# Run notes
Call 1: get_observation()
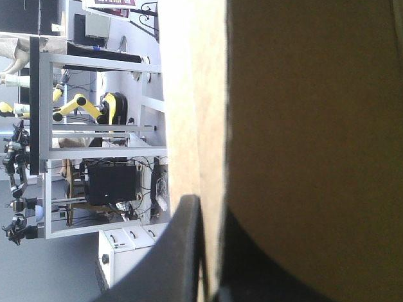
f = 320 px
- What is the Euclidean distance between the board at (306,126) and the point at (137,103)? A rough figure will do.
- 3.2 m
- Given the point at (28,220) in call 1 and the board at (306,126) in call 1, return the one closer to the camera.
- the board at (306,126) in call 1
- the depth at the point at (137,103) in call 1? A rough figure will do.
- 3.2 m
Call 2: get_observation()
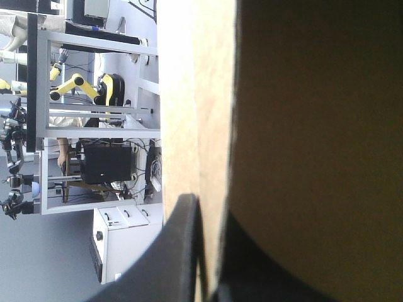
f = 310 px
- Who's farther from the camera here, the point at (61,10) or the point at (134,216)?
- the point at (61,10)
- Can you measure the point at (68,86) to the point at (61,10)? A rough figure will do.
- 0.8 m
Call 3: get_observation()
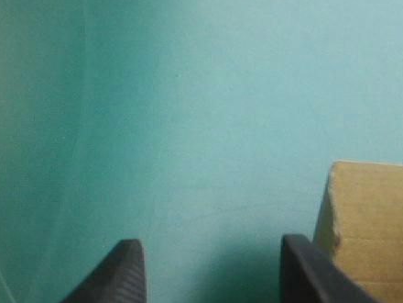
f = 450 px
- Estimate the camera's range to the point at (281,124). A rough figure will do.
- 0.4 m
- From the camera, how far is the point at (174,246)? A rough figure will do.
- 0.3 m
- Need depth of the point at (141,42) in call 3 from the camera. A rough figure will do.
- 0.4 m
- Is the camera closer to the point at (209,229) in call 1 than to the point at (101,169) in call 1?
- yes
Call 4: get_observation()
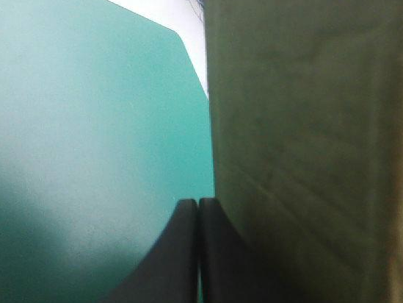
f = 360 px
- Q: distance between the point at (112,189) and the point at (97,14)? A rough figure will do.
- 0.3 m
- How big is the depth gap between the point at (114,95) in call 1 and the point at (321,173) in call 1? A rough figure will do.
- 3.5 m
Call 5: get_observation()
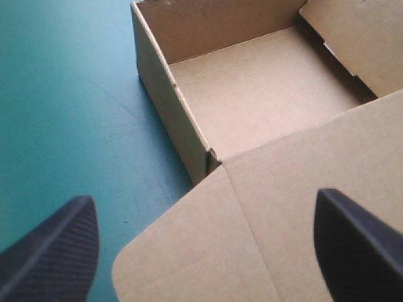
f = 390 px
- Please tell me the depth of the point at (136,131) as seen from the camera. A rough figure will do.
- 0.4 m
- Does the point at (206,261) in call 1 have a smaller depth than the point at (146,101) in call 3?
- yes
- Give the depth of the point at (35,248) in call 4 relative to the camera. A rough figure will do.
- 0.3 m
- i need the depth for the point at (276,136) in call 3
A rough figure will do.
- 0.4 m
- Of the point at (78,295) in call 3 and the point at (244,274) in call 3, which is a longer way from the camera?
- the point at (244,274) in call 3
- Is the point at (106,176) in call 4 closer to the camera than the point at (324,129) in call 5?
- no
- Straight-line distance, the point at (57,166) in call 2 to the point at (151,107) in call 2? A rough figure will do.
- 1.0 m
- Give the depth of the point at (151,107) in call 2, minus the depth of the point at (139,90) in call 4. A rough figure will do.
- 2.4 m
